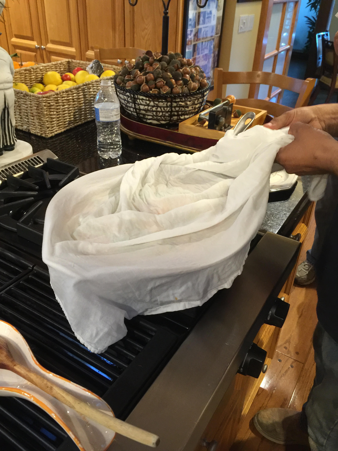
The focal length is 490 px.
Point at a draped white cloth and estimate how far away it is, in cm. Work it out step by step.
Location: (156, 232)
Endpoints: (56, 297), (293, 138)
Size in the image = sqrt((293 - 56)^2 + (297 - 138)^2) = 285 px
Physical size ≈ 51.9 cm
Depth = focal length * physical size / size in the image = 490 * 51.9 / 285 = 89.2 cm
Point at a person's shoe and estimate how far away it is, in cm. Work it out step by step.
Location: (281, 426)
Endpoints: (254, 416), (307, 437)
Size in the image = sqrt((307 - 254)^2 + (437 - 416)^2) = 57 px
Physical size ≈ 17.1 cm
Depth = focal length * physical size / size in the image = 490 * 17.1 / 57 = 147.0 cm
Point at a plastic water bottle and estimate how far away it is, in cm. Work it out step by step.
Location: (108, 121)
Endpoints: (105, 80), (109, 157)
Size in the image = sqrt((109 - 105)^2 + (157 - 80)^2) = 77 px
Physical size ≈ 22.2 cm
Depth = focal length * physical size / size in the image = 490 * 22.2 / 77 = 141.3 cm
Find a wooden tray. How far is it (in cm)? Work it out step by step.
Location: (164, 135)
Endpoints: (120, 125), (213, 145)
Size in the image = sqrt((213 - 120)^2 + (145 - 125)^2) = 95 px
Physical size ≈ 28.3 cm
Depth = focal length * physical size / size in the image = 490 * 28.3 / 95 = 146.0 cm
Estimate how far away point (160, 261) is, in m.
0.853
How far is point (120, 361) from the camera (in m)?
0.854
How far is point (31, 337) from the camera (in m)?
0.873
